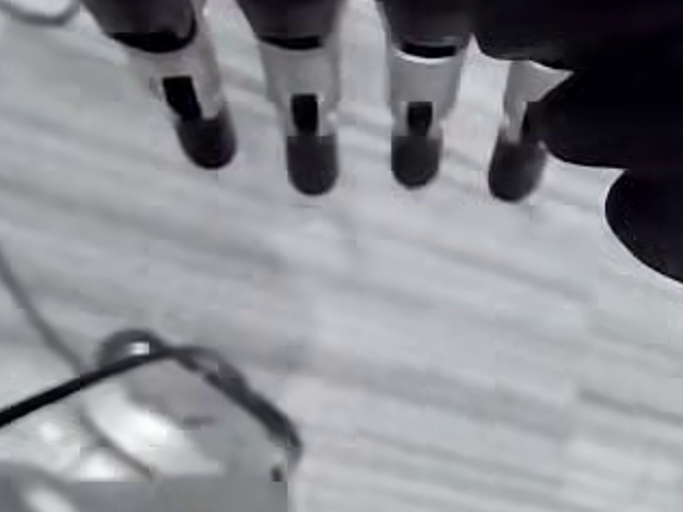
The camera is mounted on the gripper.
Query: I need to know which of the point at <106, 348> and the point at <651, 169> is farther from the camera. Format: JSON
Result: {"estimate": "point at <106, 348>"}
Query: Which is closer to where the photo was taken from, the point at <314, 163> or the point at <46, 7>? Format: JSON
Result: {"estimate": "point at <314, 163>"}
Query: Along the viewing direction, how far away is the point at <450, 310>? (Unit: centimeters) Format: JSON
Result: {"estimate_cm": 63.0}
Query: How far is the point at <450, 310> located from the point at <314, 163>? (Unit: centimeters) Format: JSON
Result: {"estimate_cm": 45.5}
